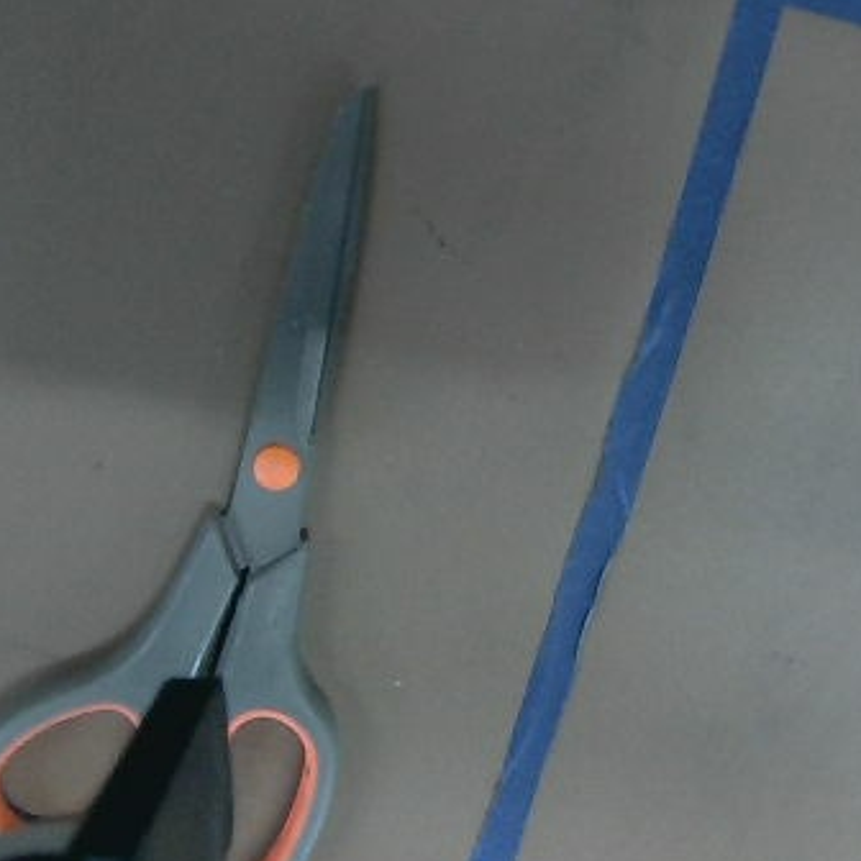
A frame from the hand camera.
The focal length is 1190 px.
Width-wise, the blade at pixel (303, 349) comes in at 1.3 centimetres.
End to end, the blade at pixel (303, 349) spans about 9.7 centimetres.
